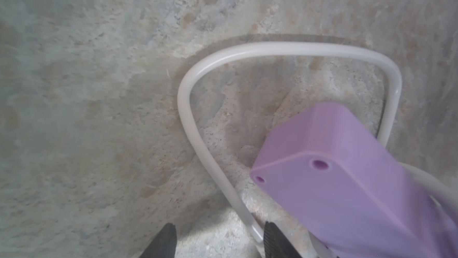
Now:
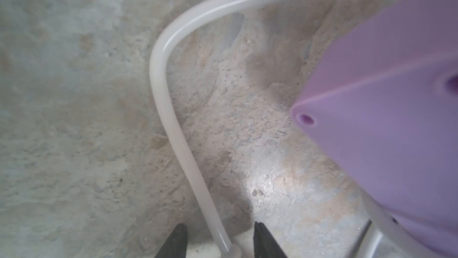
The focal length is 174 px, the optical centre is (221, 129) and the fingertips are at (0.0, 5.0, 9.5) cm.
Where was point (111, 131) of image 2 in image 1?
[105, 182]
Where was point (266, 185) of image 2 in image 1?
[237, 228]
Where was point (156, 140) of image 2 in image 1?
[145, 190]
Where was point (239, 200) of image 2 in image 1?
[214, 242]
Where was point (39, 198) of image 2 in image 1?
[19, 246]
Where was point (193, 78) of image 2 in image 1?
[182, 140]
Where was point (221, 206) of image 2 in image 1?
[198, 248]
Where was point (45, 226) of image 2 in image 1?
out of view
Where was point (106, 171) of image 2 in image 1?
[95, 217]
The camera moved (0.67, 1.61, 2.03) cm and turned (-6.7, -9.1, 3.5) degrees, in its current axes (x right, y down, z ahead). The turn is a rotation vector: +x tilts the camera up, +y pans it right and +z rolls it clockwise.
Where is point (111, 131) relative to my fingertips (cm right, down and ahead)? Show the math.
Match in image 1: (105, 182)
Lens distortion: small
Without the rotation = (105, 182) rotated by (6.7, 9.1, -3.5) degrees = (146, 162)
Parallax in x = 146 - 111 = 35 px
Pixels from centre = 146 - 221 = -75 px
Depth = (focal length * move right - pixels from centre * move ahead) / parallax = (174 * 0.67 - (-75) * 2.03) / 35 = (116.58 - (-152.25)) / 35 = 268.83 / 35 = 7.7 cm
Right of the camera = (x - centre x) * depth / focal length = (111 - 221) * 7.7 / 174 = -4.9 cm
Down from the camera = (y - centre y) * depth / focal length = (131 - 129) * 7.7 / 174 = 0.1 cm
Offset = (right, down, depth) - fingertips = (-4.9, 0.1, 7.7) - (0.0, 5.0, 9.5) = (-4.9, -4.9, -1.8) cm
Would closing now pinch that exact spot? no
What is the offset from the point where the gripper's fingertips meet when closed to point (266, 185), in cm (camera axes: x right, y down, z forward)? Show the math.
Match in image 1: (237, 228)
Lens distortion: small, but non-square pixels can throw off triangulation
Estimated depth ≈ 9.4 cm
Right of the camera ≈ 2.4 cm
Down from the camera ≈ 2.8 cm
Offset = (right, down, depth) - fingertips = (2.4, 2.8, 9.4) - (0.0, 5.0, 9.5) = (2.4, -2.2, -0.1) cm
Would closing now pinch that exact spot? no
